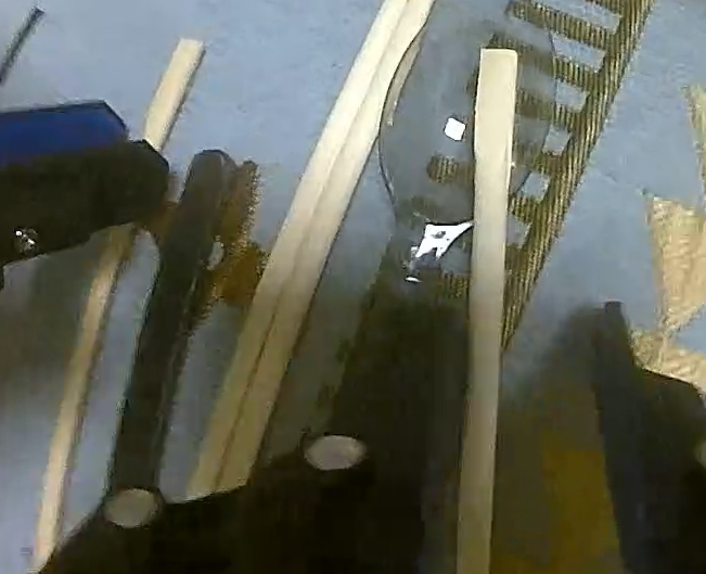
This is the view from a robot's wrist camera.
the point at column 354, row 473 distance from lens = 8 cm
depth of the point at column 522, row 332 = 13 cm
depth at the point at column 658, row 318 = 12 cm
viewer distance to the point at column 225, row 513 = 8 cm
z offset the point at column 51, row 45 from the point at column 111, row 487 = 3 cm
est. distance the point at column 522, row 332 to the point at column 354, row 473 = 6 cm
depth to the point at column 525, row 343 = 13 cm
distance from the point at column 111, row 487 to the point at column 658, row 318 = 13 cm
